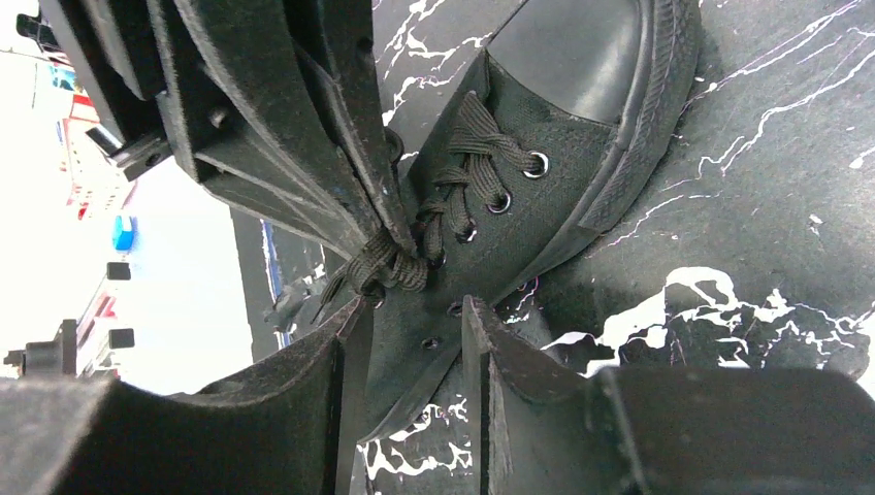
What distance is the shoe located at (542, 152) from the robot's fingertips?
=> Something like 6.5 cm.
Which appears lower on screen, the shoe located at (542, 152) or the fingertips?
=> The fingertips are lower in the photo.
